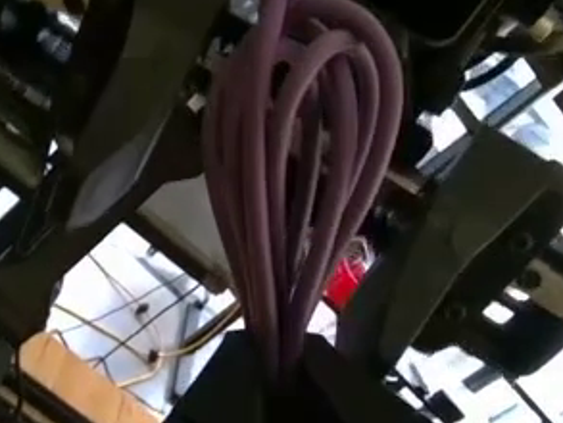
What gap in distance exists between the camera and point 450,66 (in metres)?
0.179

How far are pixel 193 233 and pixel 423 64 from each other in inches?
37.33

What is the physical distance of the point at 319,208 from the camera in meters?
0.098

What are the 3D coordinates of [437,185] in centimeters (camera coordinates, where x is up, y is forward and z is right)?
(0.6, 15.1, 3.6)

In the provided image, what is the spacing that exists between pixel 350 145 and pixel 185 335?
9.688 ft

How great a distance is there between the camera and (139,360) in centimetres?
249.6

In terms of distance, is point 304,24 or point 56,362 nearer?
point 304,24

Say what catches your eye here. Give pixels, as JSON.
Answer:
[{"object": "purple cable", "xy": [293, 133]}]

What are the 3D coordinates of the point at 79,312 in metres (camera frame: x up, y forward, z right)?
(-0.396, 2.365, -0.795)

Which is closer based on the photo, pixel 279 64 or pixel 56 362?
pixel 279 64

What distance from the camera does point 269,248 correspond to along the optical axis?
0.094 metres

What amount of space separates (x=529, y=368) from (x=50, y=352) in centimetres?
73.2

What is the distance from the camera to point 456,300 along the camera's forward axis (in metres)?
0.171

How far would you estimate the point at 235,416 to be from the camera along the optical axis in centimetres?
7.2

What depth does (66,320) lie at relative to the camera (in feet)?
7.444

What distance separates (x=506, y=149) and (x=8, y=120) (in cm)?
95.9

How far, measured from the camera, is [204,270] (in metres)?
1.082

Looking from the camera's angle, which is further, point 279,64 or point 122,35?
point 122,35
